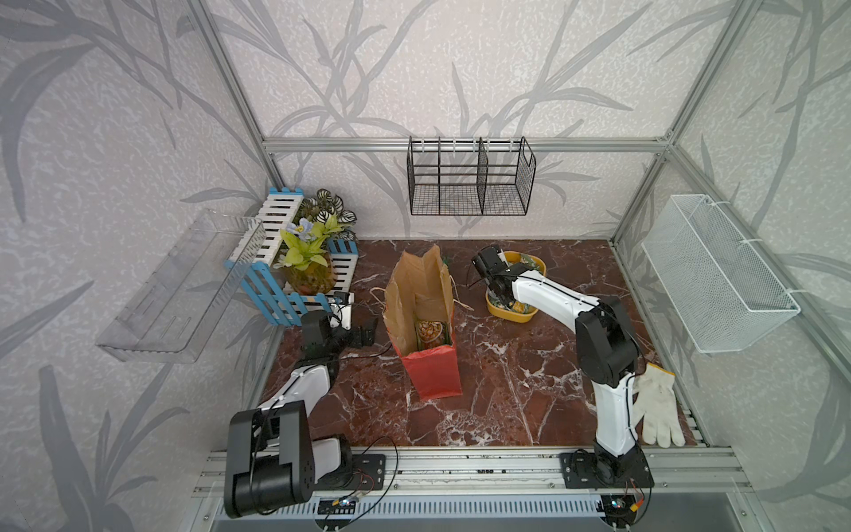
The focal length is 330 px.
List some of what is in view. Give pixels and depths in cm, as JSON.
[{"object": "green soup packet front", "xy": [431, 334], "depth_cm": 95.9}, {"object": "red paper bag", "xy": [421, 305], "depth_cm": 102.1}, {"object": "clear acrylic shelf", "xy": [175, 313], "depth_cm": 68.5}, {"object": "glass vase with plants", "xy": [321, 215], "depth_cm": 90.0}, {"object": "blue white slatted rack", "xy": [252, 266], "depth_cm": 79.3}, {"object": "aluminium front rail", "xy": [393, 471], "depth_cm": 75.6}]
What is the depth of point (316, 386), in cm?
59.2
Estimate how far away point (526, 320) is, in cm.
100.6
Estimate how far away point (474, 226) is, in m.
1.242
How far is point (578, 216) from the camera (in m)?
1.216
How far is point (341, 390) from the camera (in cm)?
87.9
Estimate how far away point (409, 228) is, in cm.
124.8
